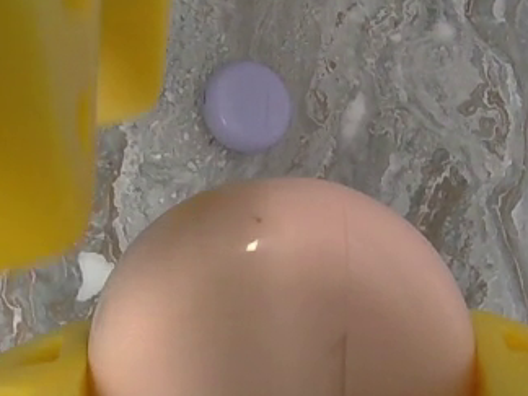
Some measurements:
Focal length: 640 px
Of the two, the round pale pink charging case @ [279, 333] and the lilac round case @ [246, 108], the farther is the lilac round case.
The true width of the lilac round case @ [246, 108] is 1.9 inches.
